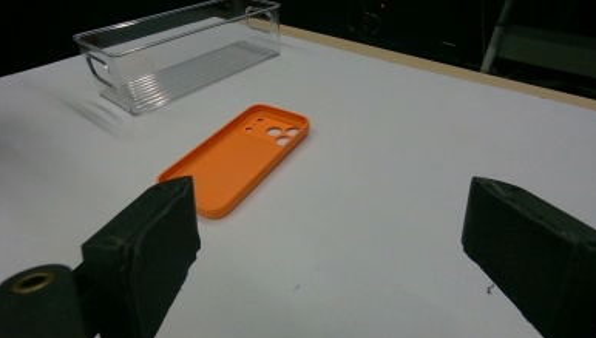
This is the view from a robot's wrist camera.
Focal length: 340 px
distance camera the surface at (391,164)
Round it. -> 31 cm.
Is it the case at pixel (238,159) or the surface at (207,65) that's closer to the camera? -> The case at pixel (238,159).
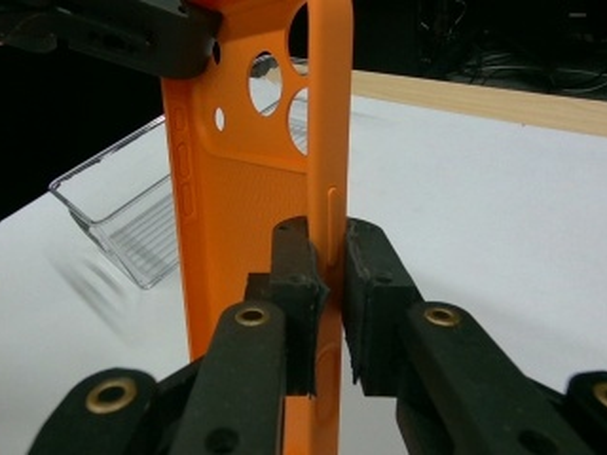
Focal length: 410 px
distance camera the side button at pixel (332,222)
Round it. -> 9 cm.
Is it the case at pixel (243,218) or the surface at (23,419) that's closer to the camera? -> The case at pixel (243,218).
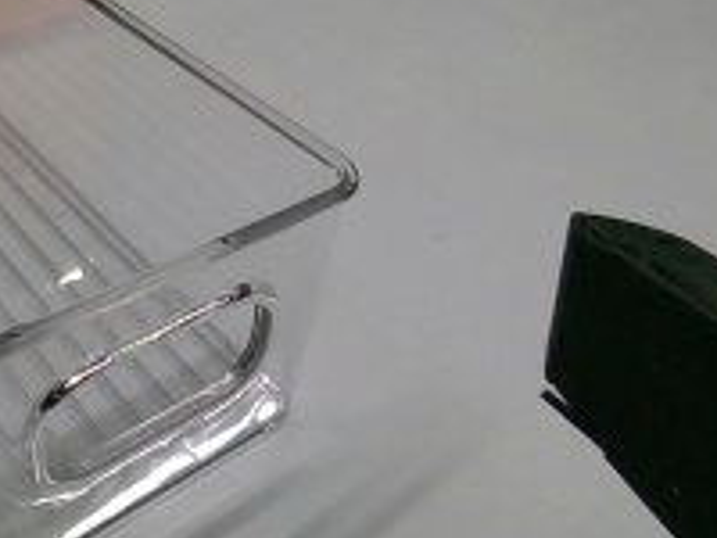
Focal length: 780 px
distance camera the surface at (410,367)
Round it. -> 22 cm.
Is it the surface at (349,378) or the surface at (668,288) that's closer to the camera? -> The surface at (668,288).
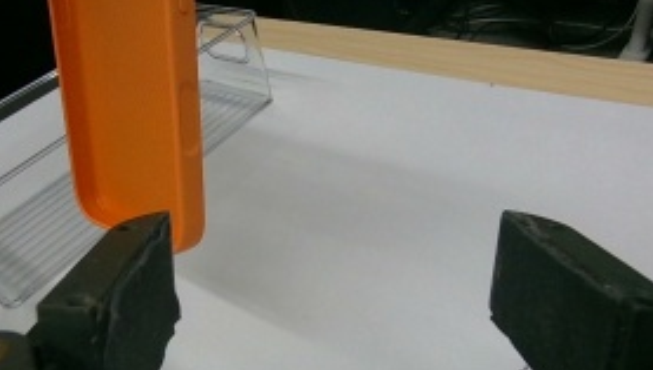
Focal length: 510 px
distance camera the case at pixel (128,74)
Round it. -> 20 cm.
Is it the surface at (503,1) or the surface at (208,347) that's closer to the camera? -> The surface at (208,347).
